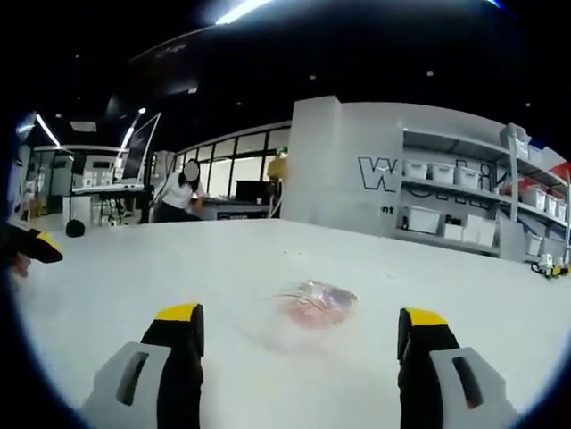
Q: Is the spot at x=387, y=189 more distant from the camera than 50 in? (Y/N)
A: Y
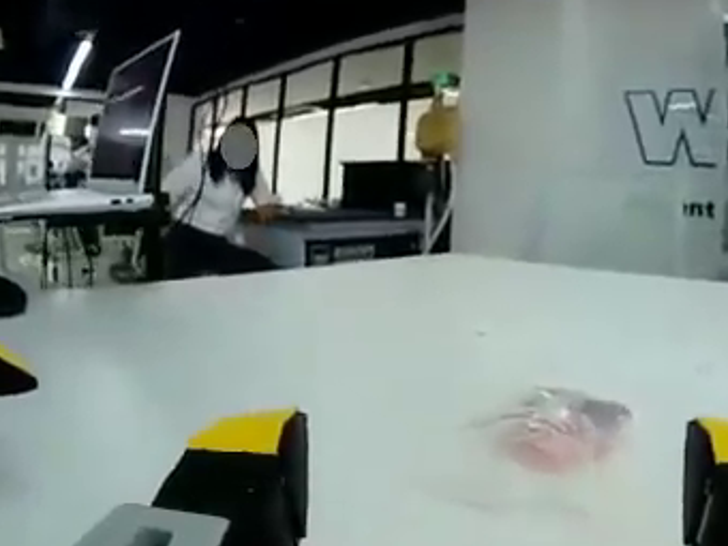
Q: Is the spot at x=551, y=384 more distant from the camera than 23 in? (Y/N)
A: N
